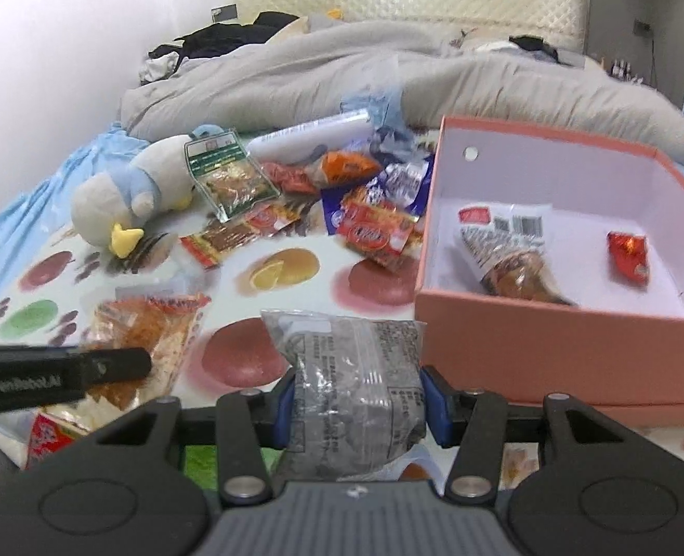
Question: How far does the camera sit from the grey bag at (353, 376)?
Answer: About 119 mm.

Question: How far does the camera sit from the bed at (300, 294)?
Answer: About 388 mm.

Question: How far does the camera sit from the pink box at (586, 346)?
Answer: About 179 mm.

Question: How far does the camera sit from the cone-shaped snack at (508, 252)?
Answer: About 323 mm.

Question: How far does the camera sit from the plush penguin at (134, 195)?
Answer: About 445 mm.

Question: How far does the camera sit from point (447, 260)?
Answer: About 399 mm.

